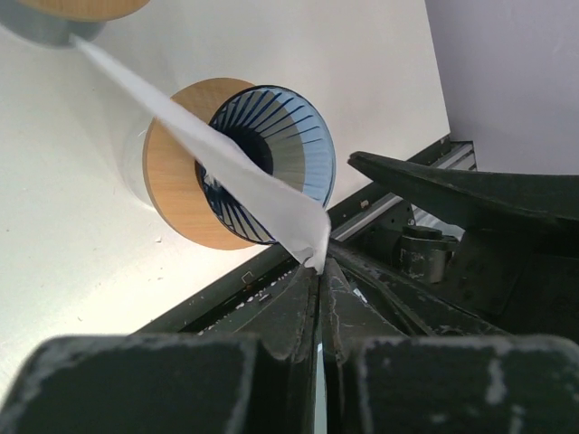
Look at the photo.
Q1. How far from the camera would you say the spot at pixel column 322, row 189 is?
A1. About 26.8 cm.

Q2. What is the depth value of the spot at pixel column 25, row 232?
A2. Around 33.7 cm.

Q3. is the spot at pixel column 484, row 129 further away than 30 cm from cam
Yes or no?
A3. Yes.

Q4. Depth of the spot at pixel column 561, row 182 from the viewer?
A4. Its depth is about 13.8 cm.

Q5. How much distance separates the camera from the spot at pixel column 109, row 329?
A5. Roughly 38.1 cm.

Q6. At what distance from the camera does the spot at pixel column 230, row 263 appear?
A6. Estimated at 44.7 cm.

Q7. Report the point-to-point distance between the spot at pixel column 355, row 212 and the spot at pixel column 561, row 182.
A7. Around 41.2 cm.

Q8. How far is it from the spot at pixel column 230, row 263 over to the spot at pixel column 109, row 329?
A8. They're about 13.4 cm apart.

